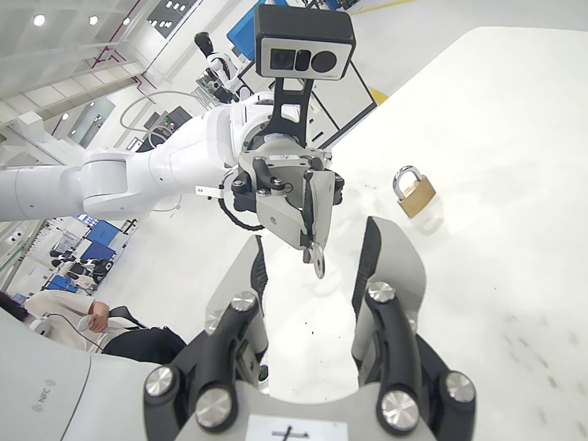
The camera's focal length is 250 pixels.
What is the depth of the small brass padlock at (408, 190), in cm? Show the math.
Physical size ≈ 4.2 cm
Edge pixels: (397, 199), (427, 178)
Apparent size = √((427 - 397)² + (199 - 178)²) = 37 px
Distance = focal length × physical size / apparent size = 250 × 4.2 / 37 = 28.4 cm
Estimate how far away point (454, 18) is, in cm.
215.8
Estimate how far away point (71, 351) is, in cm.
34.5
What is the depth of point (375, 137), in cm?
46.7
